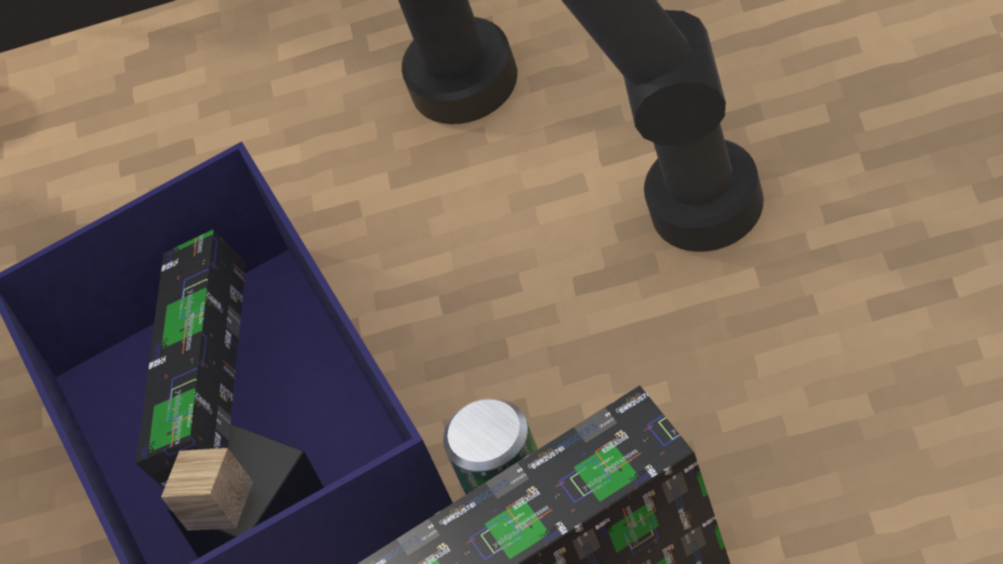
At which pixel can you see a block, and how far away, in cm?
[207, 489], 160.3 cm

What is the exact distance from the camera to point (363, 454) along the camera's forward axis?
5.706ft

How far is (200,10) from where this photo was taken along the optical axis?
2038 millimetres

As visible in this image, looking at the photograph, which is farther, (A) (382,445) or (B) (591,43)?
(B) (591,43)

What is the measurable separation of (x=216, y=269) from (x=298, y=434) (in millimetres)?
127

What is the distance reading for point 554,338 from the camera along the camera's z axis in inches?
69.42

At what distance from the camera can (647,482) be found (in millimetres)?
1497

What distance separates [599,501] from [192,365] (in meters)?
0.325

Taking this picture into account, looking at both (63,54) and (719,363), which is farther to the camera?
(63,54)

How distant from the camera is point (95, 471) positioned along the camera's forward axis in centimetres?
173.1

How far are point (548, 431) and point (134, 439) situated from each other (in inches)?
11.72

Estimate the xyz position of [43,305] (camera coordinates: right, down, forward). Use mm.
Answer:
(-319, 17, 1790)

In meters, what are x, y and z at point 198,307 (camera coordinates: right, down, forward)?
(-0.202, 0.017, 1.715)

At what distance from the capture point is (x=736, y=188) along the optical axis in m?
1.759

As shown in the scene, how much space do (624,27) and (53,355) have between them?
49.8 centimetres

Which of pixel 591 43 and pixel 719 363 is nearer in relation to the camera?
pixel 719 363

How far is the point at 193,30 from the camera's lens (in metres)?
2.026

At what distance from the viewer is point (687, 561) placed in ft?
5.166
